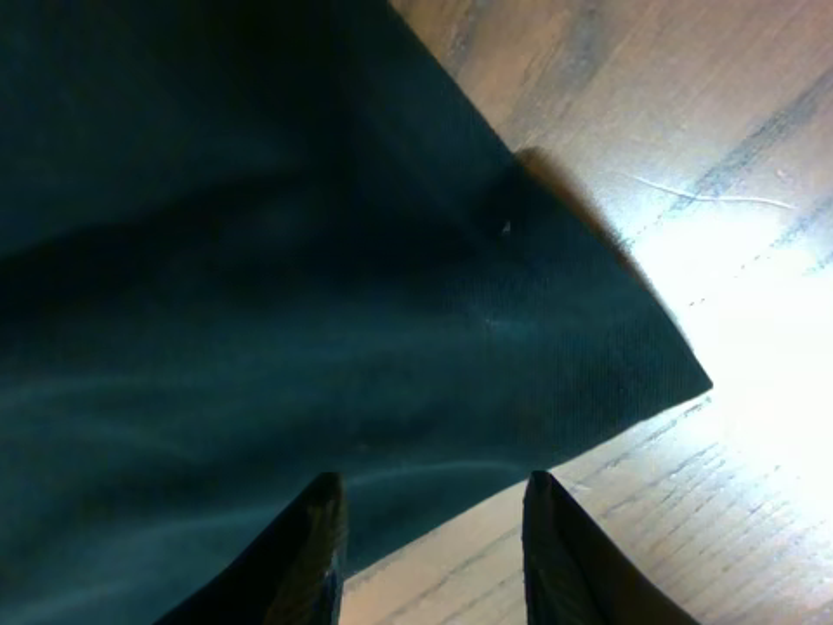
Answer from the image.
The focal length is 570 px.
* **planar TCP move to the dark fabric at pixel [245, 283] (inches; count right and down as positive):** [-1.9, -0.7]
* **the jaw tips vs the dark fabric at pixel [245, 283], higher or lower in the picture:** lower
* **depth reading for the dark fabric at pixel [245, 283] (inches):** 5.5
